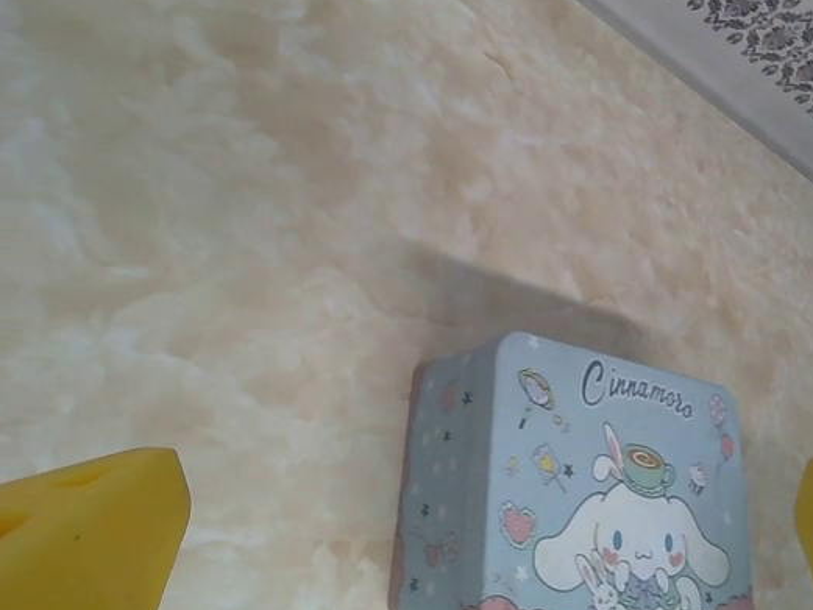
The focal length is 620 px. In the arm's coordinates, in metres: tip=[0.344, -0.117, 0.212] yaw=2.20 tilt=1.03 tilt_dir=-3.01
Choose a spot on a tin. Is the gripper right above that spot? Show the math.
Tin: at (576, 490)
Going straight down, the gripper lands at: (174, 500)
Gap right in the picture ≈ 0.141 m
Gap up in the picture ≈ 0.005 m
Picture right, in the arm's axes = (cos(yaw), sin(yaw)) = (cos(2.20), sin(2.20)) = (-0.589, 0.808)
Picture up, in the arm's axes = (-sin(yaw), cos(yaw)) = (-0.808, -0.589)
Move = gap right · picture right + gap up · picture up = 0.141 · (-0.589, 0.808) + 0.005 · (-0.808, -0.589) = (-0.087, 0.111) m
Target = tip + move = (0.344, -0.117) + (-0.087, 0.111) = (0.257, -0.006) m
Distance to move = √((-0.087)² + 0.111²) = 0.141 m
Lined up (within 0.02 m)? 0.141 ≥ 0.02, so no
